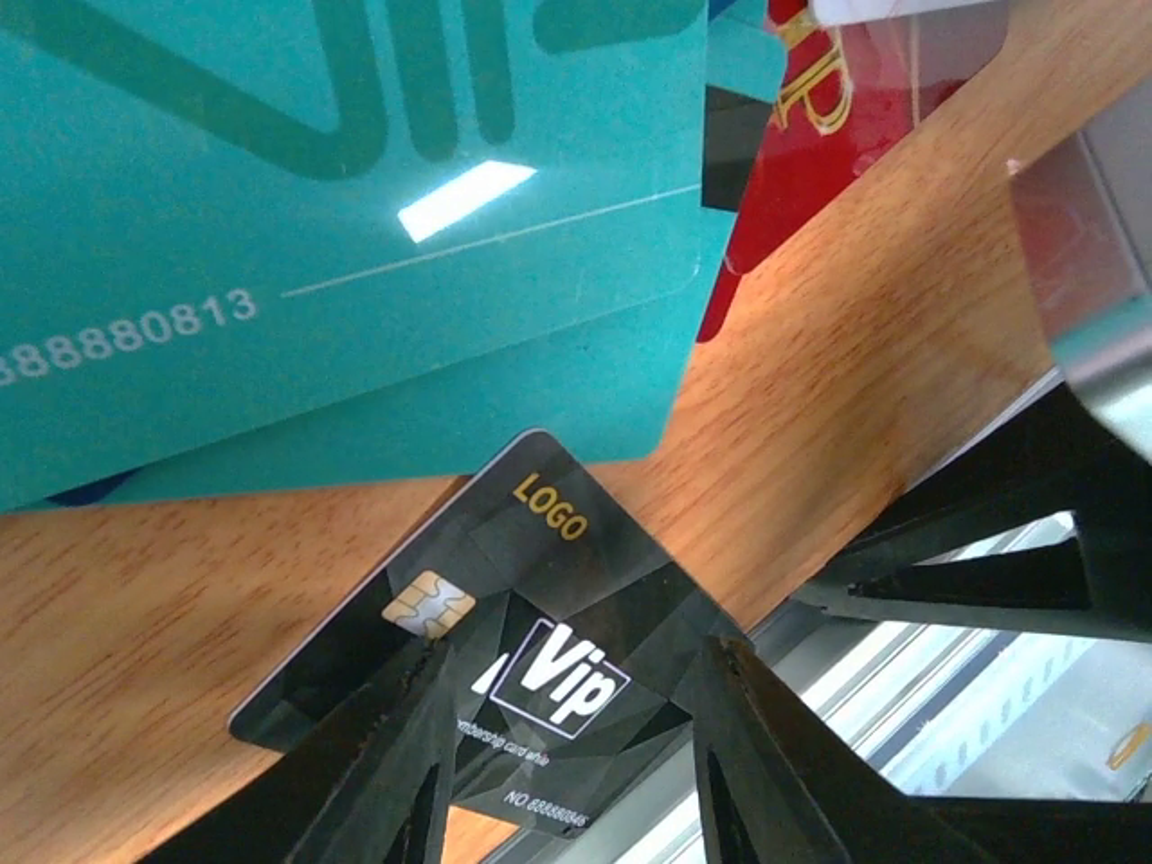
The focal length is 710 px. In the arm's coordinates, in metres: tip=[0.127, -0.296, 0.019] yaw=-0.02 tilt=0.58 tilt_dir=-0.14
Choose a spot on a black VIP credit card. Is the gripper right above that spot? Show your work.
Black VIP credit card: at (558, 675)
Where the gripper would land: (533, 623)
Gap right in the picture ≈ 0.004 m
Gap up in the picture ≈ -0.014 m
Picture right, in the arm's axes = (cos(yaw), sin(yaw)) = (cos(-0.02), sin(-0.02)) = (1.000, -0.020)
Picture up, in the arm's axes = (-sin(yaw), cos(yaw)) = (0.020, 1.000)
Move = gap right · picture right + gap up · picture up = 0.004 · (1.000, -0.020) + (-0.014) · (0.020, 1.000) = (0.004, -0.014) m
Goal = tip + move = (0.127, -0.296) + (0.004, -0.014) = (0.131, -0.310) m
Length of the move = √(0.004² + (-0.014)²) = 0.015 m
Lined up (within 0.02 m)? 0.015 < 0.02, so yes
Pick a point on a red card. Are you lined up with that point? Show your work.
Red card: at (792, 144)
Where the gripper would land: (533, 623)
Gap right in the picture ≈ 0.037 m
Gap up in the picture ≈ 0.064 m
Picture right, in the arm's axes = (cos(yaw), sin(yaw)) = (cos(-0.02), sin(-0.02)) = (1.000, -0.020)
Picture up, in the arm's axes = (-sin(yaw), cos(yaw)) = (0.020, 1.000)
Move = gap right · picture right + gap up · picture up = 0.037 · (1.000, -0.020) + 0.064 · (0.020, 1.000) = (0.038, 0.063) m
Goal = tip + move = (0.127, -0.296) + (0.038, 0.063) = (0.165, -0.233) m
Length of the move = √(0.038² + 0.063²) = 0.074 m
Lined up (within 0.02 m)? 0.074 ≥ 0.02, so no
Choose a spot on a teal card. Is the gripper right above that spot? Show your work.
Teal card: at (324, 234)
Where the gripper would land: (533, 623)
Gap right in the picture ≈ -0.021 m
Gap up in the picture ≈ 0.062 m
Picture right, in the arm's axes = (cos(yaw), sin(yaw)) = (cos(-0.02), sin(-0.02)) = (1.000, -0.020)
Picture up, in the arm's axes = (-sin(yaw), cos(yaw)) = (0.020, 1.000)
Move = gap right · picture right + gap up · picture up = -0.021 · (1.000, -0.020) + 0.062 · (0.020, 1.000) = (-0.020, 0.062) m
Goal = tip + move = (0.127, -0.296) + (-0.020, 0.062) = (0.107, -0.234) m
Length of the move = √((-0.020)² + 0.062²) = 0.065 m
Lined up (within 0.02 m)? 0.065 ≥ 0.02, so no
